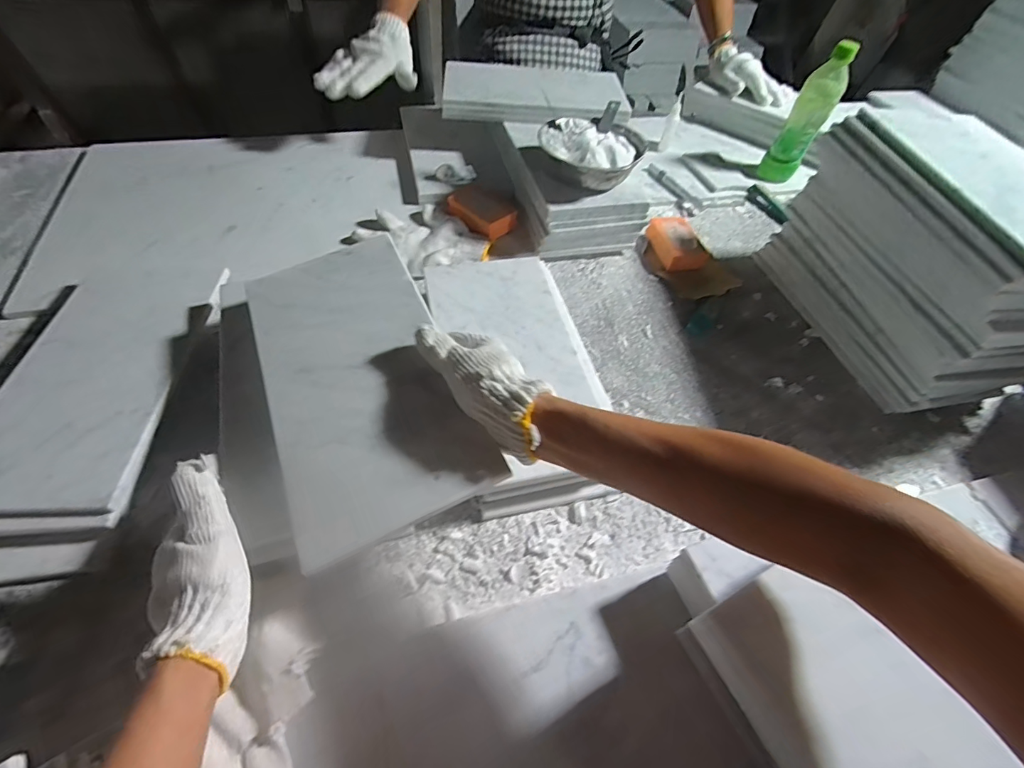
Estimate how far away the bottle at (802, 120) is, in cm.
77.7
